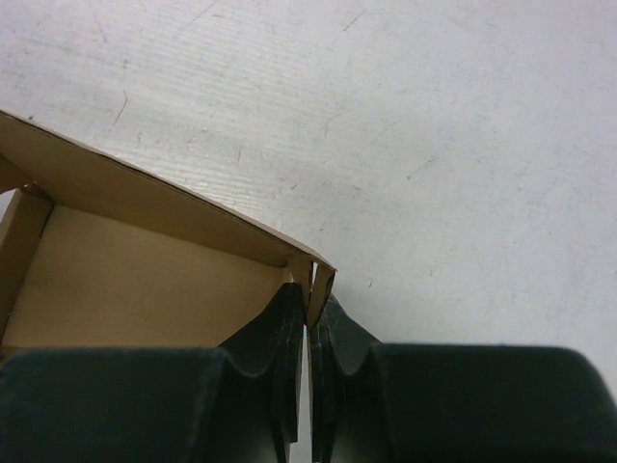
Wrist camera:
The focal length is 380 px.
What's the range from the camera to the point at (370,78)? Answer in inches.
Around 9.1 in.
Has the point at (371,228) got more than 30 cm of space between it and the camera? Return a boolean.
False
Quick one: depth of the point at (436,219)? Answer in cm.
Approximately 23.2 cm.
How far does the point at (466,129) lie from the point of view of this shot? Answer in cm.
Estimated at 24.0 cm.
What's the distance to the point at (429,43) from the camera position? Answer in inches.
9.4 in, roughly.
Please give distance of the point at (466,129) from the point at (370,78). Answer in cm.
roughly 6.9 cm
